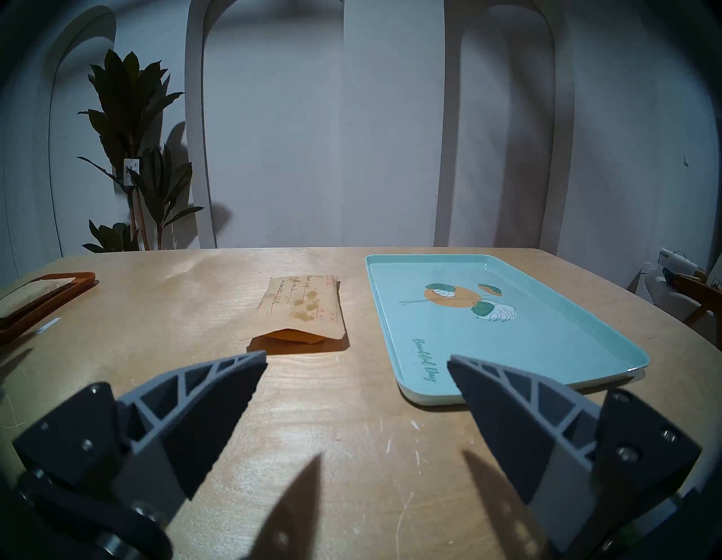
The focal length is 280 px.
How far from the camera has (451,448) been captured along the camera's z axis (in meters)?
0.150

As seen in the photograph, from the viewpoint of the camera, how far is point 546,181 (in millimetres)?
1643

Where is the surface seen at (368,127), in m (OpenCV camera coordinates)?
(0.056, -0.756, 1.327)

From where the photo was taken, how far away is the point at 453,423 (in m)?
0.167

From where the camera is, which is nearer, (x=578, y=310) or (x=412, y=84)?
(x=578, y=310)

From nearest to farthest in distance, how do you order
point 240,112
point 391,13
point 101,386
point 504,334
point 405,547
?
1. point 101,386
2. point 405,547
3. point 504,334
4. point 391,13
5. point 240,112

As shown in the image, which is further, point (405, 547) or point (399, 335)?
point (399, 335)

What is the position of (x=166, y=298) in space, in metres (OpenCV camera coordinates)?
(-0.252, 0.027, 0.342)

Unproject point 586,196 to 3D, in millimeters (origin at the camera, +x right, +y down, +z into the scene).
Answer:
(1414, -508, 1485)

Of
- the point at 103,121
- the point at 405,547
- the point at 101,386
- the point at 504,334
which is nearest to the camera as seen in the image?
the point at 101,386

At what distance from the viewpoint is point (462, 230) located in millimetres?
1720

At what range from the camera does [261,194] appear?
156.9 centimetres

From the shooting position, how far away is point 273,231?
1644 millimetres

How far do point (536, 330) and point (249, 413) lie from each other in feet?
0.914

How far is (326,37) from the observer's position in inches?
51.45

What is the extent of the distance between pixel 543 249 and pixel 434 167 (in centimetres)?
97.8

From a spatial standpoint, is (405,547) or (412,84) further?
(412,84)

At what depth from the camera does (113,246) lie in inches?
43.36

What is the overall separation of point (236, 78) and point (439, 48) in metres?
1.089

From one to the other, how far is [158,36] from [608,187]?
9.032 feet

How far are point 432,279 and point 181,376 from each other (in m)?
0.371

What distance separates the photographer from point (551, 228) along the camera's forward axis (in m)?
1.636

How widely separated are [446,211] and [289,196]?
37.61 inches
